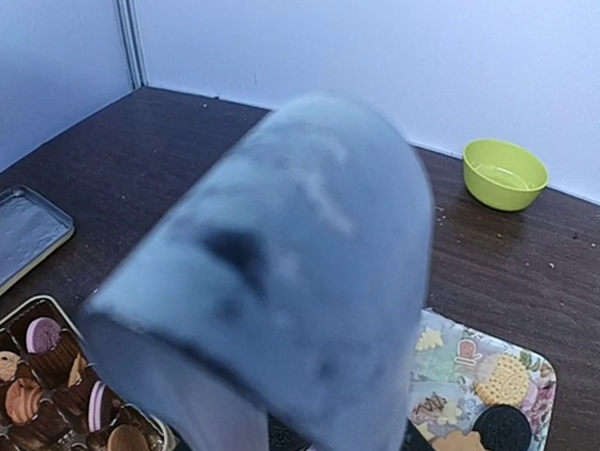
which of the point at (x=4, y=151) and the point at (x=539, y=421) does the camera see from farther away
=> The point at (x=4, y=151)
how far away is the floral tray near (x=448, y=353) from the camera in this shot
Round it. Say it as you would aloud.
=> Eleven inches
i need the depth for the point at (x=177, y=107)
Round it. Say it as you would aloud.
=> Twenty-six inches
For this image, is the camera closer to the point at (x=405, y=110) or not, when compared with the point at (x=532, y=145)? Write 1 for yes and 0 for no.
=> 0
